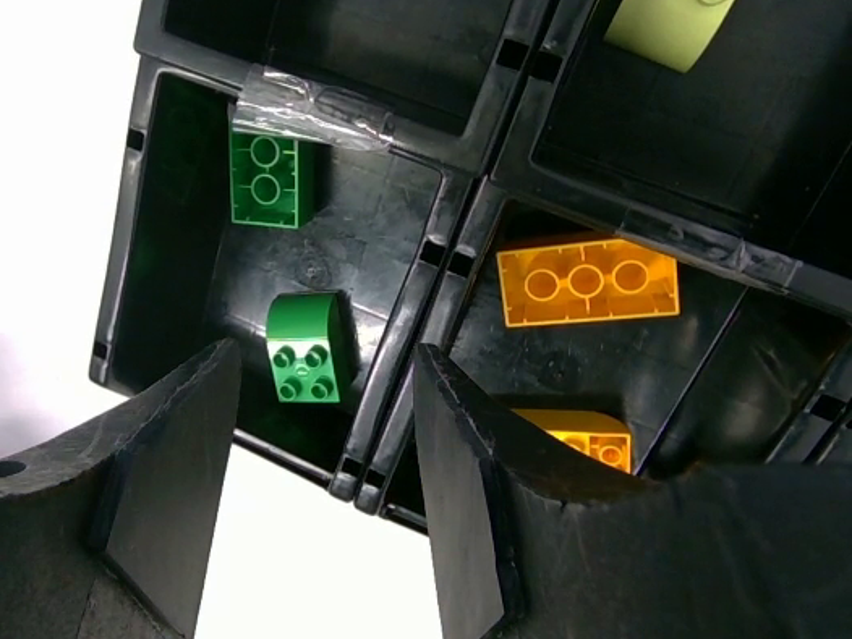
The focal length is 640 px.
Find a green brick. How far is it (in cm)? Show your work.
Pixel: (271, 167)
Endpoints: (231, 178), (312, 181)
Size in the image = √((312 - 231)² + (181 - 178)²) = 81 px
Real size ≈ 3.5 cm
Depth = focal length × real size / size in the image = 640 × 3.5 / 81 = 27.7 cm
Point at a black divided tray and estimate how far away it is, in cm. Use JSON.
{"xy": [713, 384], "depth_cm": 25.4}
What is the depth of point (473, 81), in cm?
24.9
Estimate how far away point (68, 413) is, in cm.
37.5
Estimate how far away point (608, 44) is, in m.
0.231
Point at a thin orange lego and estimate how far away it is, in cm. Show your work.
Pixel: (595, 280)
Endpoints: (501, 288), (675, 274)
Size in the image = √((675 - 501)² + (288 - 274)²) = 175 px
Real size ≈ 6.3 cm
Depth = focal length × real size / size in the image = 640 × 6.3 / 175 = 23.0 cm
